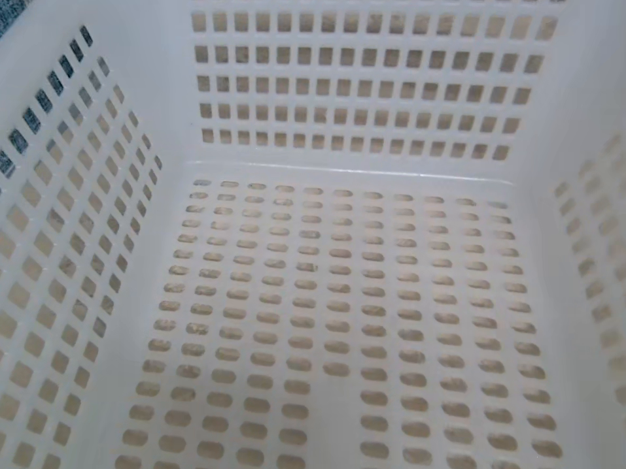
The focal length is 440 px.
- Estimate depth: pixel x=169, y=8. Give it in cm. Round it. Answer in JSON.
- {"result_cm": 21}
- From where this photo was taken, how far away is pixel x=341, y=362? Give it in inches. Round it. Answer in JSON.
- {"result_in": 8}
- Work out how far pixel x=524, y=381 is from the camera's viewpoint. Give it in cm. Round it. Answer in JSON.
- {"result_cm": 20}
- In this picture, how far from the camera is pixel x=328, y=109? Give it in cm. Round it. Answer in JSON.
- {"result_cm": 25}
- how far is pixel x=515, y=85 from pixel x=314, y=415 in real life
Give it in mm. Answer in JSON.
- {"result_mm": 181}
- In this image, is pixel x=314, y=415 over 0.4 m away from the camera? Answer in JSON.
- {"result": false}
